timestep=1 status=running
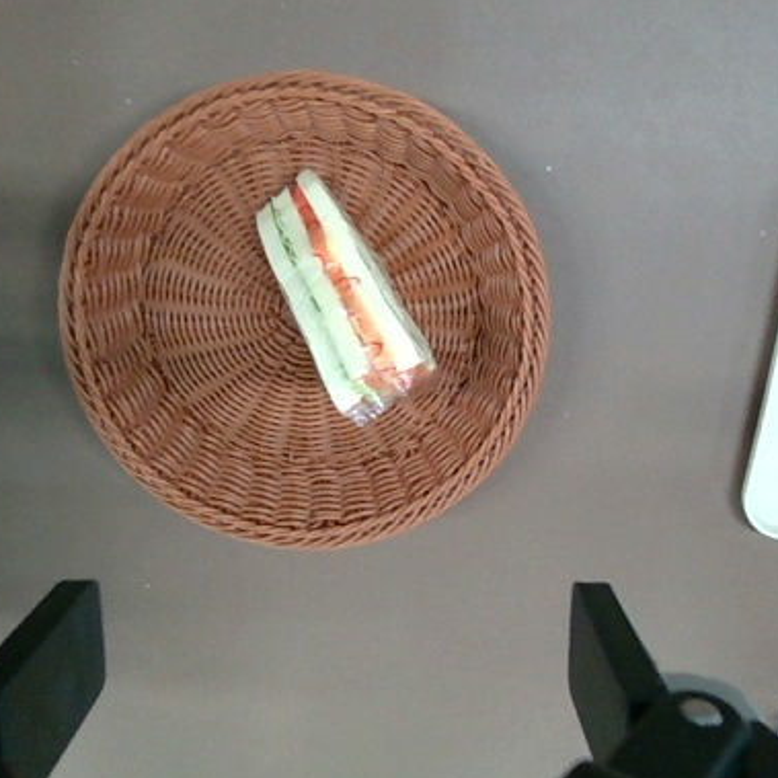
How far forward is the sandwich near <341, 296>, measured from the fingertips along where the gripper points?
0.278 m
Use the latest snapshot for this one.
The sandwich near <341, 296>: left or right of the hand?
Left
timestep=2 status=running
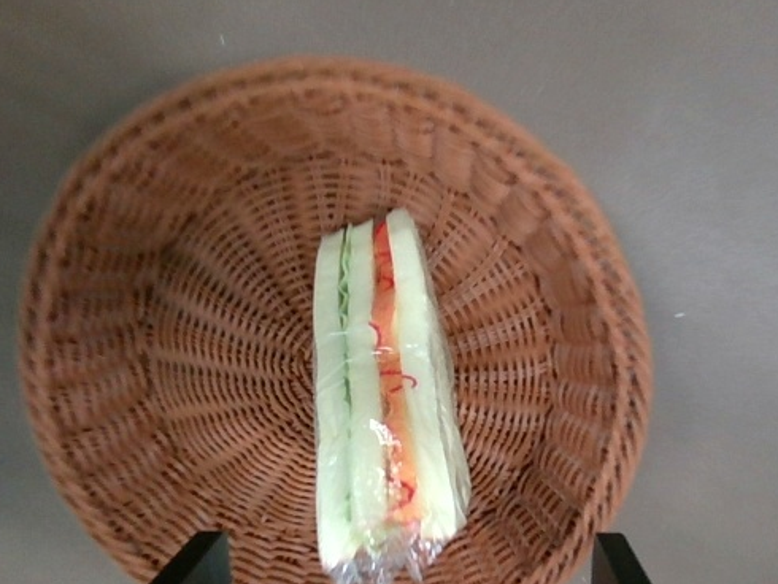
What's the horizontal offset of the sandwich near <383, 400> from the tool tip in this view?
Left by 0.018 m
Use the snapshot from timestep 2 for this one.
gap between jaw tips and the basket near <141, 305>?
0.233 m
